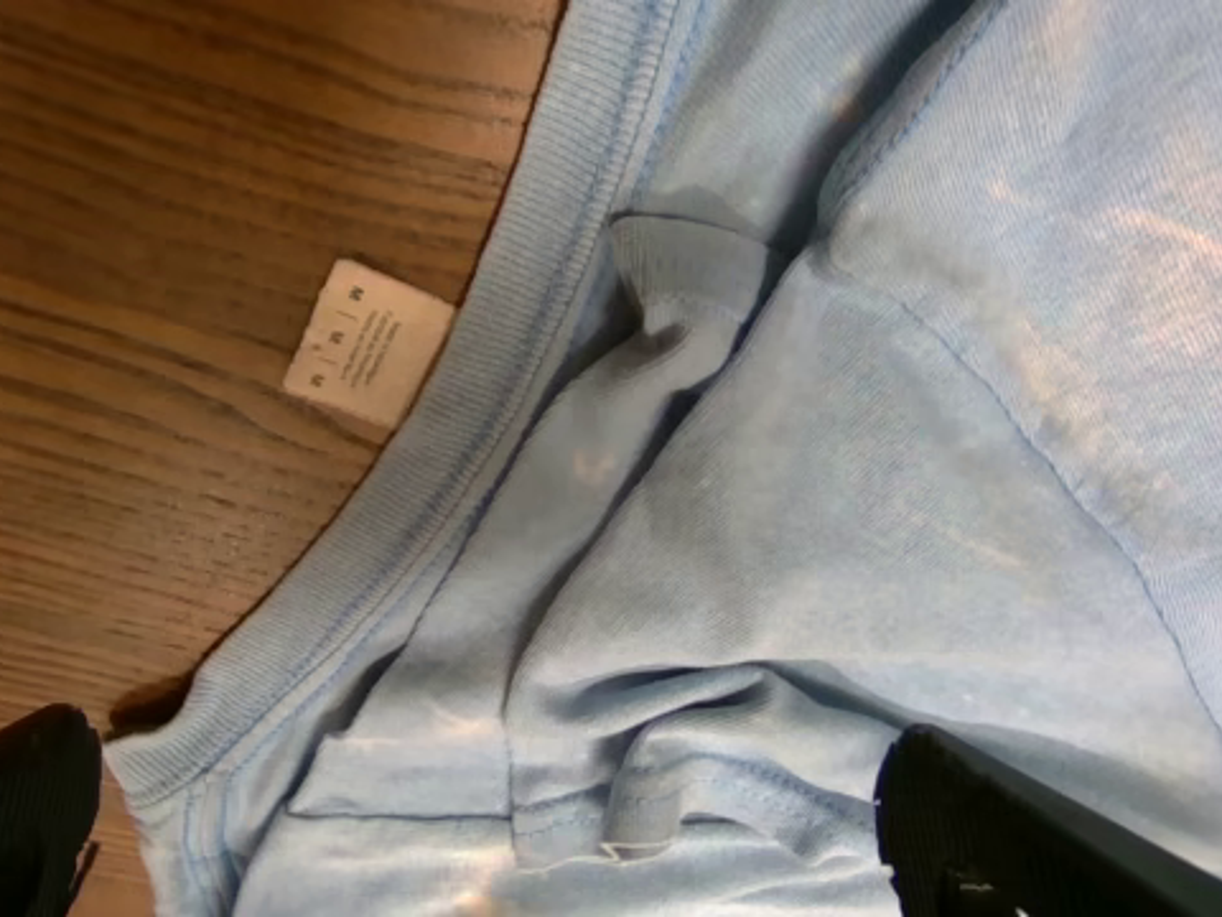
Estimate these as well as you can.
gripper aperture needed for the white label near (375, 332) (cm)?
2.3 cm.
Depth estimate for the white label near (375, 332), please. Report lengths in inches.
5.8 in.
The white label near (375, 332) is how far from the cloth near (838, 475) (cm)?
8.6 cm.
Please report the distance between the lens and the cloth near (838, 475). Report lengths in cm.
14.5 cm.
